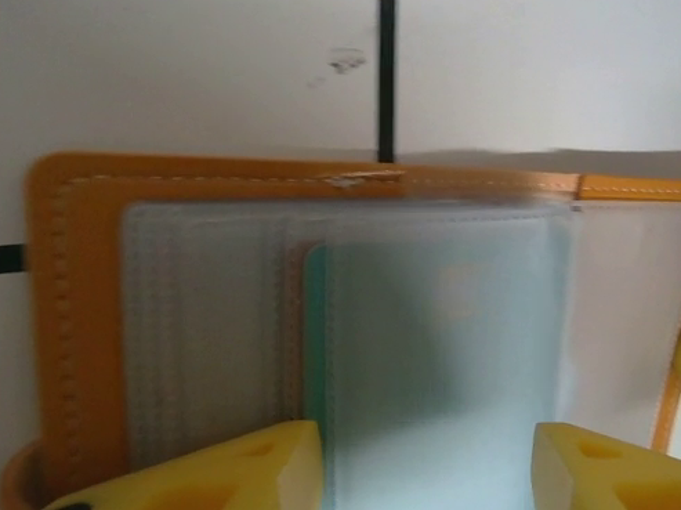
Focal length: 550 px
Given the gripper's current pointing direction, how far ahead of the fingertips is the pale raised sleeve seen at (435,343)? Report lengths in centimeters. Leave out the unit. 1.2
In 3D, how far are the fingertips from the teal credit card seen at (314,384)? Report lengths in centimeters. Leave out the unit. 2.2
